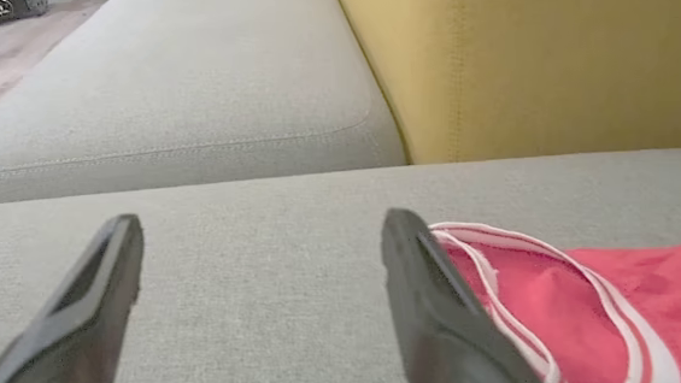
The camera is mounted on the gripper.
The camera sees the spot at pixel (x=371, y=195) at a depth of 17.3 inches.
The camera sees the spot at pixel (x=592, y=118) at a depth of 23.8 inches.
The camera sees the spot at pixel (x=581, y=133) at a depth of 24.1 inches.
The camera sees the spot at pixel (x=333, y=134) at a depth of 26.3 inches.
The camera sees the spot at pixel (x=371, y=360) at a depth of 11.5 inches.
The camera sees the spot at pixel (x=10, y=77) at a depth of 83.2 inches.
